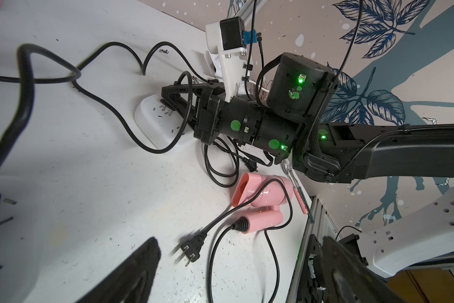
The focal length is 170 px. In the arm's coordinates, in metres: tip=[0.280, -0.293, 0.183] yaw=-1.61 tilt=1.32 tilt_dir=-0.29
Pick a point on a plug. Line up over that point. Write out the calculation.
Plug: at (190, 246)
Going straight down, the gripper lands at: (129, 280)
Gap right in the picture ≈ 0.058 m
Gap up in the picture ≈ 0.038 m
Picture right, in the arm's axes = (cos(yaw), sin(yaw)) = (cos(-1.61), sin(-1.61)) = (-0.039, -0.999)
Picture up, in the arm's axes = (-sin(yaw), cos(yaw)) = (0.999, -0.039)
Move = gap right * picture right + gap up * picture up = 0.058 * (-0.039, -0.999) + 0.038 * (0.999, -0.039) = (0.036, -0.059) m
Goal = tip + move = (0.280, -0.293) + (0.036, -0.059) = (0.316, -0.352) m
Length of the move = sqrt(0.036^2 + (-0.059)^2) = 0.069 m
Lined up to begin with (within 0.02 m)? 0.069 >= 0.02, so no
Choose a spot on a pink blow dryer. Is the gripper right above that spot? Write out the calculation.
Pink blow dryer: at (262, 219)
Going straight down, the gripper lands at: (129, 280)
Gap right in the picture ≈ 0.200 m
Gap up in the picture ≈ 0.108 m
Picture right, in the arm's axes = (cos(yaw), sin(yaw)) = (cos(-1.61), sin(-1.61)) = (-0.039, -0.999)
Picture up, in the arm's axes = (-sin(yaw), cos(yaw)) = (0.999, -0.039)
Move = gap right * picture right + gap up * picture up = 0.200 * (-0.039, -0.999) + 0.108 * (0.999, -0.039) = (0.100, -0.204) m
Goal = tip + move = (0.280, -0.293) + (0.100, -0.204) = (0.380, -0.497) m
Length of the move = sqrt(0.100^2 + (-0.204)^2) = 0.227 m
Lined up (within 0.02 m)? 0.227 >= 0.02, so no
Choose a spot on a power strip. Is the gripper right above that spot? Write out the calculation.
Power strip: at (158, 122)
Going straight down, the gripper lands at: (129, 280)
Gap right in the picture ≈ -0.046 m (as if seen from straight overhead; perspective puts the point's pixel right of the landing spot)
Gap up in the picture ≈ 0.177 m
Picture right, in the arm's axes = (cos(yaw), sin(yaw)) = (cos(-1.61), sin(-1.61)) = (-0.039, -0.999)
Picture up, in the arm's axes = (-sin(yaw), cos(yaw)) = (0.999, -0.039)
Move = gap right * picture right + gap up * picture up = -0.046 * (-0.039, -0.999) + 0.177 * (0.999, -0.039) = (0.179, 0.039) m
Goal = tip + move = (0.280, -0.293) + (0.179, 0.039) = (0.459, -0.254) m
Length of the move = sqrt(0.179^2 + 0.039^2) = 0.183 m
Lined up (within 0.02 m)? 0.183 >= 0.02, so no
